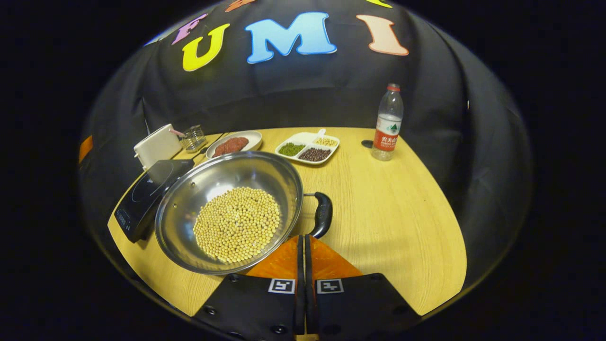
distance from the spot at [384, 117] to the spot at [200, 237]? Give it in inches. They're about 18.6 in apart.
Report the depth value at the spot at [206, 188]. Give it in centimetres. 28.2 cm from the camera.
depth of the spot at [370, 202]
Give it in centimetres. It's roughly 26.0 cm from the lens.
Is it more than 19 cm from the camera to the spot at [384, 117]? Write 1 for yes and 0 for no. 1
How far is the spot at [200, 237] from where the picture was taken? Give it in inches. Looks like 7.9 in.
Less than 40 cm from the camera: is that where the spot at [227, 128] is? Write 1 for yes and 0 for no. 0
